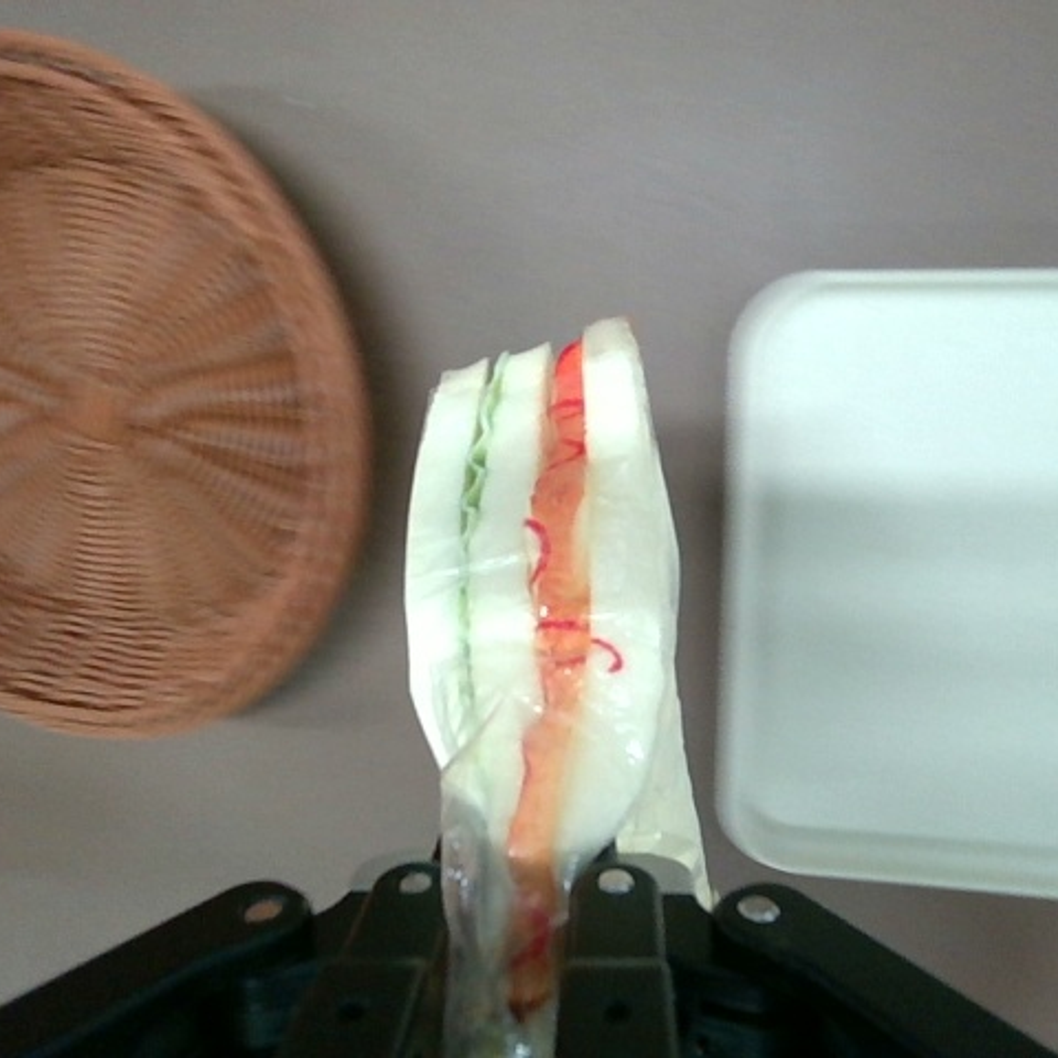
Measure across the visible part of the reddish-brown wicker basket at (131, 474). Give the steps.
Actual span ≈ 27.5 cm
Opposite edges: (131, 71), (131, 735)
Apparent span = 735 - 71 = 664 px
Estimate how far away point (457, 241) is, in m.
0.363
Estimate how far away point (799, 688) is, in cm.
38.4
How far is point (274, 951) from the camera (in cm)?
10.4
